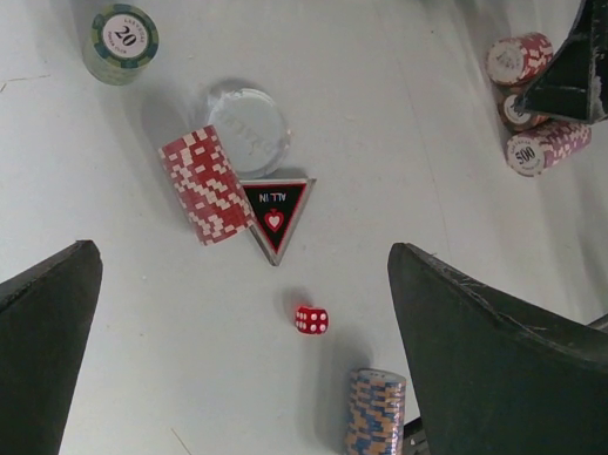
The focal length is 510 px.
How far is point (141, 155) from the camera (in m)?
0.33
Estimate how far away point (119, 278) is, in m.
0.32
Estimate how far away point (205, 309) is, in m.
0.34
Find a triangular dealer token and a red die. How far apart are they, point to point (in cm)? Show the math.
Triangular dealer token: at (276, 196), depth ≈ 35.8 cm
Red die: at (311, 317), depth ≈ 35.5 cm
Offset across the image ≈ 8.9 cm
Depth offset = 35.8 − 35.5 = 0.3 cm
Total distance = √(offset across the image² + depth offset²) = √(8.9² + 0.3²) = 8.9 cm
